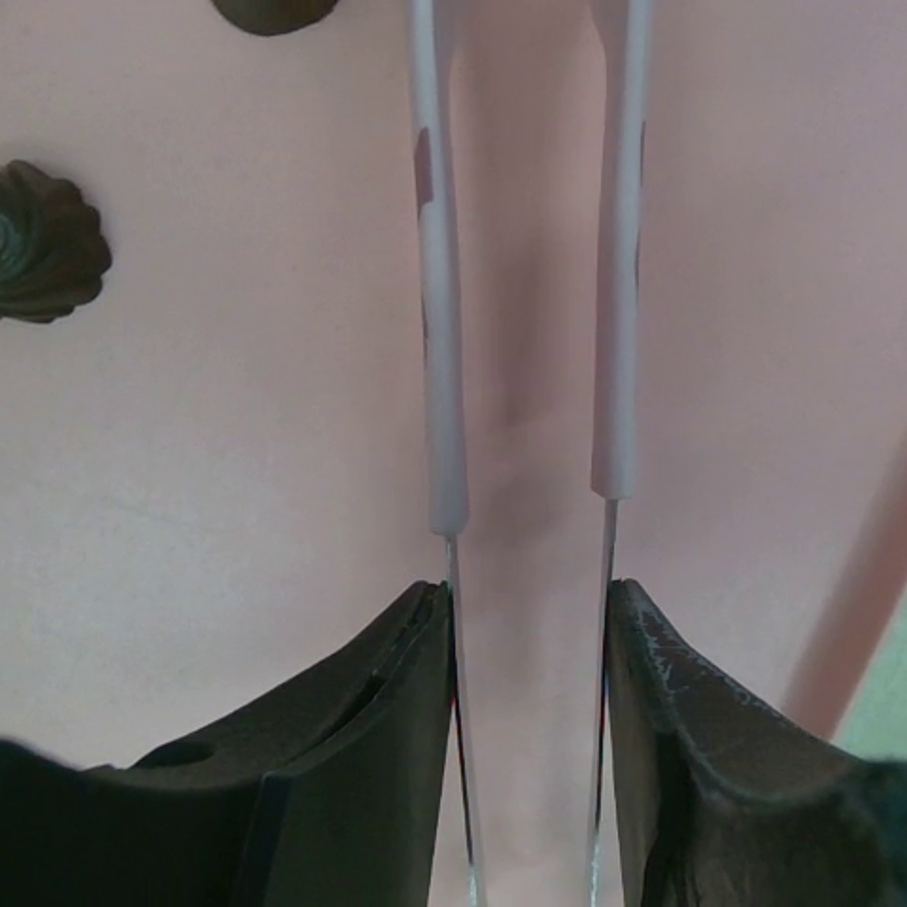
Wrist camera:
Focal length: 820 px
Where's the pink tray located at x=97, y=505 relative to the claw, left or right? left
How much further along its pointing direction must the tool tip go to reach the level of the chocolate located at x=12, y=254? about 3.7 cm
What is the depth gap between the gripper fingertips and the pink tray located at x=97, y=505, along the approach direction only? about 2.0 cm
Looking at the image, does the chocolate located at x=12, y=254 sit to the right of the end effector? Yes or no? no
